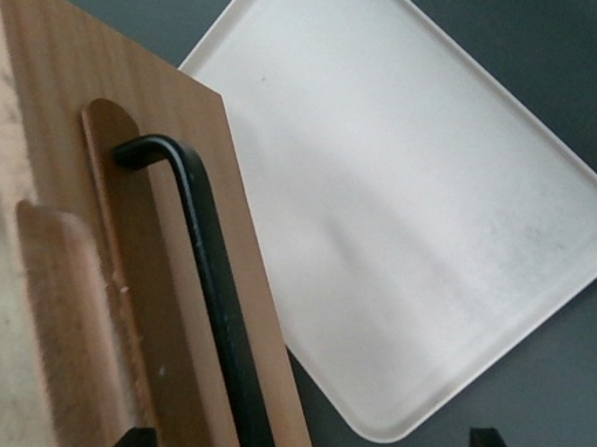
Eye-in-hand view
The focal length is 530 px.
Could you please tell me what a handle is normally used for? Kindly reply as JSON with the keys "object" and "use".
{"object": "handle", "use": "gripping something to pull, open or carry it"}

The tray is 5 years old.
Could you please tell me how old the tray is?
The tray is 5 years old.

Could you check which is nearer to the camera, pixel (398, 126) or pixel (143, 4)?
pixel (398, 126)

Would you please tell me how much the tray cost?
I'm sorry, but the photo doesn't show what the tray cost, so I can't tell.

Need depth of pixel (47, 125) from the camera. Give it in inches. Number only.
7.0

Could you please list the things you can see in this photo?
I can see a wooden object with a black handle, a pale tray, a dark grey surface, and small dark tips at the bottom edge.

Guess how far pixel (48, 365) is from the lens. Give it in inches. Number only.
6.0

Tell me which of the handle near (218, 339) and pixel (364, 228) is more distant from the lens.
pixel (364, 228)

